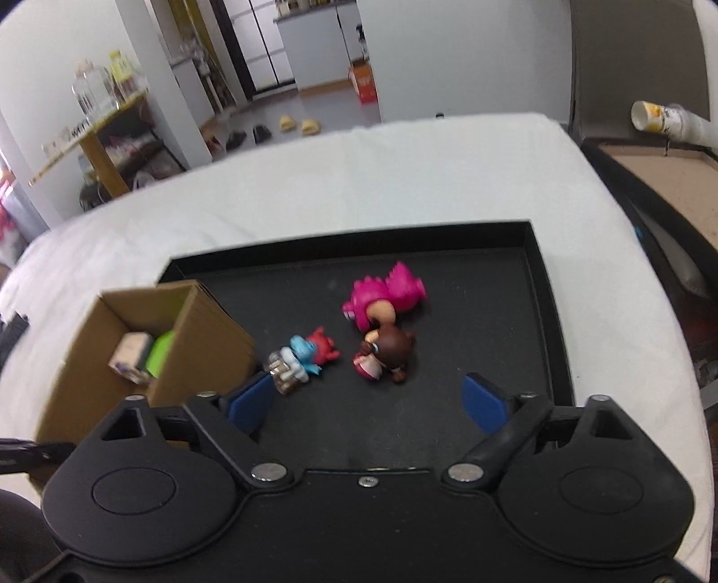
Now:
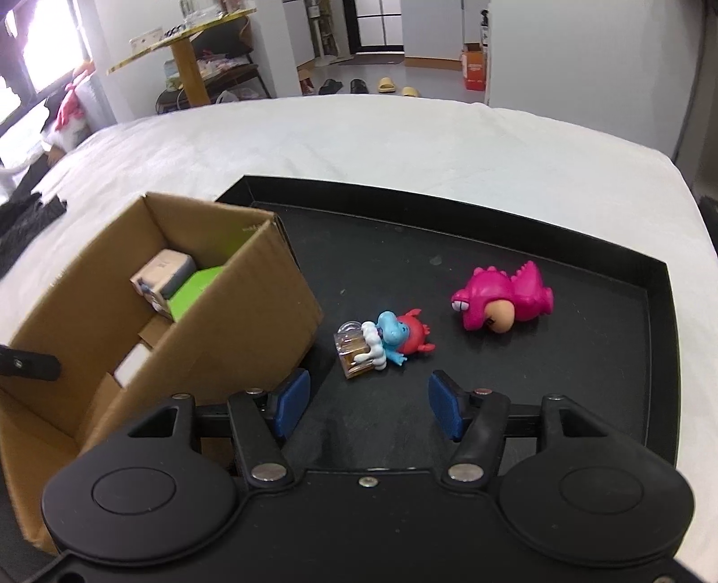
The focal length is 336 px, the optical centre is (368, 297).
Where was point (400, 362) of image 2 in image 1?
[317, 372]
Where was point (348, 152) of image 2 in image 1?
[252, 211]
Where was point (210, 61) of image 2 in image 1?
[118, 146]
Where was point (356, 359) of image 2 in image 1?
[282, 378]
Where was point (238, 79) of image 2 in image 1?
[147, 156]
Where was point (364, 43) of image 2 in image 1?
[257, 86]
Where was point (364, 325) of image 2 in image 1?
[281, 351]
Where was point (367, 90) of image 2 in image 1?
[269, 133]
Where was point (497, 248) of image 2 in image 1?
[381, 259]
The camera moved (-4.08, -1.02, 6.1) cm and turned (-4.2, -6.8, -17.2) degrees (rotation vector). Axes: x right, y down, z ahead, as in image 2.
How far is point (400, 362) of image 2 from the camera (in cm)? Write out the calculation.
Match in image 1: (317, 372)
Lens distortion: small
With the camera's turn undone = (317, 372) rotated by (4.2, 6.8, 17.2) degrees = (341, 334)
Disparity in x = 341 − 400 = -59 px
Pixels from centre = 341 − 368 = -27 px
Depth = (focal length × move right − pixels from centre × move ahead) / disparity = (336 × (-4.08) − (-27) × 6.1) / (-59) = (-1370.88 − (-164.7)) / (-59) = -1206.18 / (-59) = 20.4 cm
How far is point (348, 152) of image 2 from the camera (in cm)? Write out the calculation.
Match in image 1: (252, 211)
Lens distortion: too large to triangulate
Depth ≈ 40.5 cm
